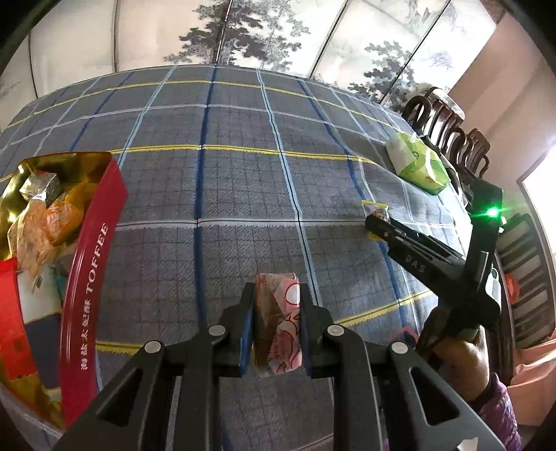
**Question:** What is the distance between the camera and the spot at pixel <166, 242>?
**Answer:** 173 millimetres or so.

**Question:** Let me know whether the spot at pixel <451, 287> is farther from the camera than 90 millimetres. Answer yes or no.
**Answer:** yes

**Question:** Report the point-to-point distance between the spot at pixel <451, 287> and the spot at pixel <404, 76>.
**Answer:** My estimate is 1396 millimetres.

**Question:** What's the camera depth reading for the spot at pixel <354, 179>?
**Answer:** Approximately 293 millimetres.

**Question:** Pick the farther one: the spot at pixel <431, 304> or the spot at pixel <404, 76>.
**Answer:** The spot at pixel <404, 76> is further.

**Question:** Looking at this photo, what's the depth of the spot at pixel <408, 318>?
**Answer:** Roughly 209 millimetres.

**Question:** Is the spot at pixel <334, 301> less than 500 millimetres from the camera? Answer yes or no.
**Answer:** yes

